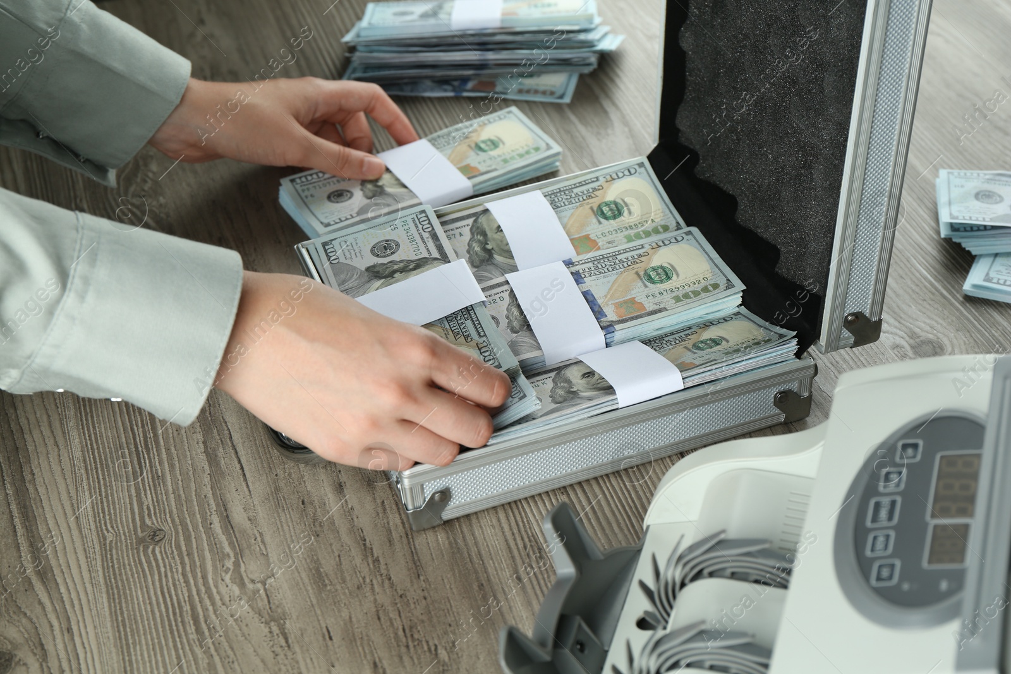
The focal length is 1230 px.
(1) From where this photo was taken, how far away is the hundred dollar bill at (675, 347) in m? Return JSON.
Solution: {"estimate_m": 0.593}
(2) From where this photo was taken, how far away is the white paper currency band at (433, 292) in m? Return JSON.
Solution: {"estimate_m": 0.620}
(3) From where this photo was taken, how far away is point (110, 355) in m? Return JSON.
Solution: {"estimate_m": 0.484}
